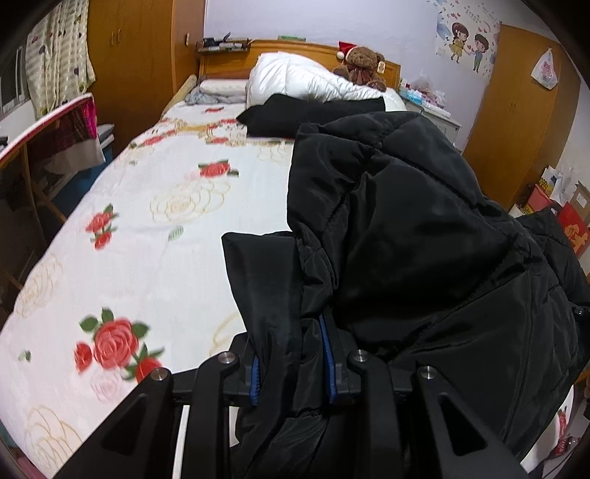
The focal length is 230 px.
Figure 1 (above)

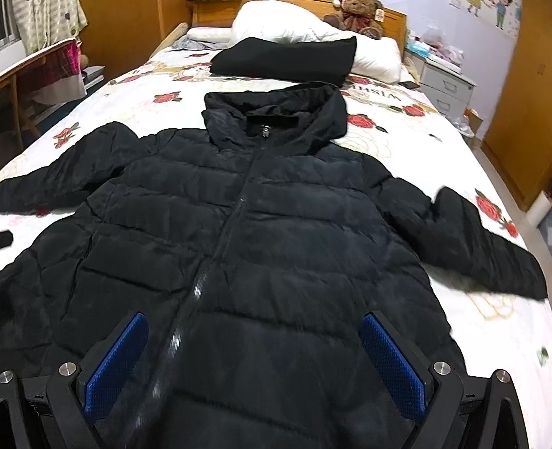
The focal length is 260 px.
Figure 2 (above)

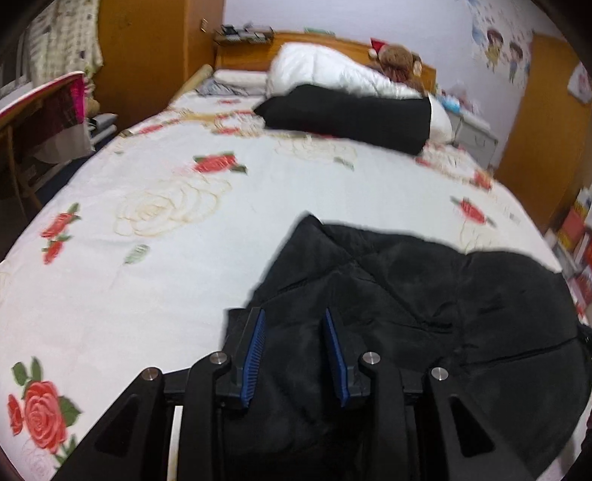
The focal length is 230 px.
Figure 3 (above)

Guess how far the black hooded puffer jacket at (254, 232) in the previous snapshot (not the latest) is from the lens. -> About 283 millimetres.
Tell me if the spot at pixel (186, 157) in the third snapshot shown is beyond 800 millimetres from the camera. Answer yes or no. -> No.
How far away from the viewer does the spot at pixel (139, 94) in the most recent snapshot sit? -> Approximately 861 millimetres.
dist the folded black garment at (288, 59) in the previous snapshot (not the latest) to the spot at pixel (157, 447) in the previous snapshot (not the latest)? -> approx 1026 millimetres
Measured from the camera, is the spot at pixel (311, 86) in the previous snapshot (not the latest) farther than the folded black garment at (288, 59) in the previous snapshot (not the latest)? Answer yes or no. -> No.
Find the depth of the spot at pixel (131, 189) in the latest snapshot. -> Approximately 337 millimetres.
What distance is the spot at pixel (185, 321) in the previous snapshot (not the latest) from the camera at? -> The camera is 181 millimetres from the spot at pixel (185, 321) in the previous snapshot (not the latest).
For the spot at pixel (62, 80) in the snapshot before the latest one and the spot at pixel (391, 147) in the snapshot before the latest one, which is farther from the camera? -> The spot at pixel (62, 80) in the snapshot before the latest one, it's more distant.
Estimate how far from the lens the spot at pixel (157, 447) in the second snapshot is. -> About 100 millimetres.
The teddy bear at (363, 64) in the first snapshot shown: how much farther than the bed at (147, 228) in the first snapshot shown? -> That's about 703 millimetres.
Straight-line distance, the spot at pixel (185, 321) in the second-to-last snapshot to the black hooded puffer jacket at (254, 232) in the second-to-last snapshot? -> Looks like 131 millimetres.
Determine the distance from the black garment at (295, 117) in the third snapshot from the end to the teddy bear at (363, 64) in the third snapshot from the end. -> Around 912 millimetres, point to point.
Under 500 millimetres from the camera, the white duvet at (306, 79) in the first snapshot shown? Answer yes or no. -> No.
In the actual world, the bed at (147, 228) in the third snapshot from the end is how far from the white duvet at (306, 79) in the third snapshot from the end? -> Around 965 millimetres, point to point.
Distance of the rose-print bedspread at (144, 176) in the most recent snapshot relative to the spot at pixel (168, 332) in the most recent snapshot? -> Around 345 millimetres.
